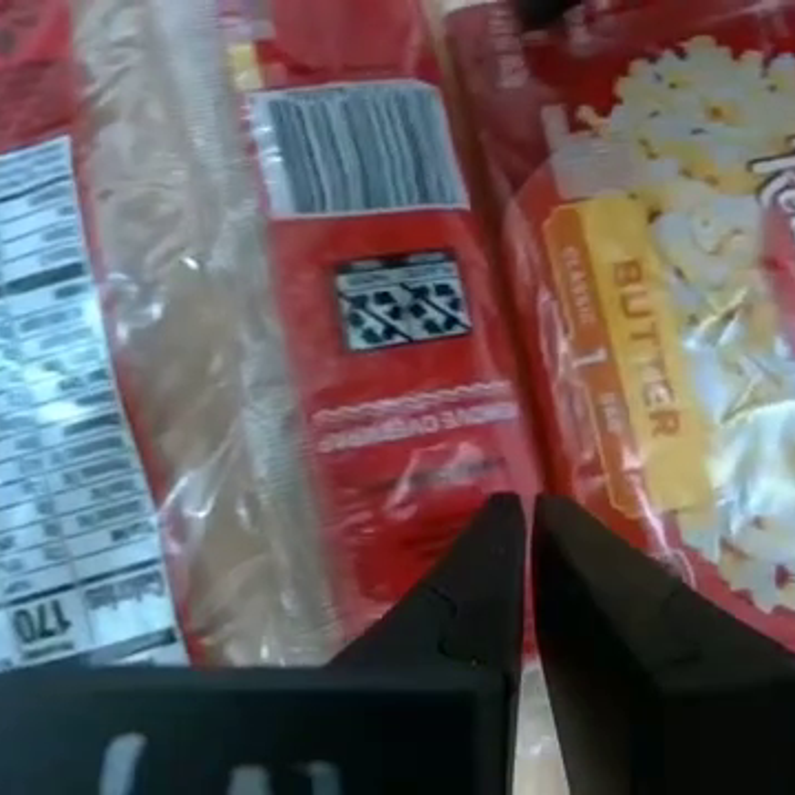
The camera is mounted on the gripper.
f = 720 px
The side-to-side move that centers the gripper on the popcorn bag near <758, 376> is 47 mm right.
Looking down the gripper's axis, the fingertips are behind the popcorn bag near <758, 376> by 36 mm.
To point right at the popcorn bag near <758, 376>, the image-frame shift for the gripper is up.
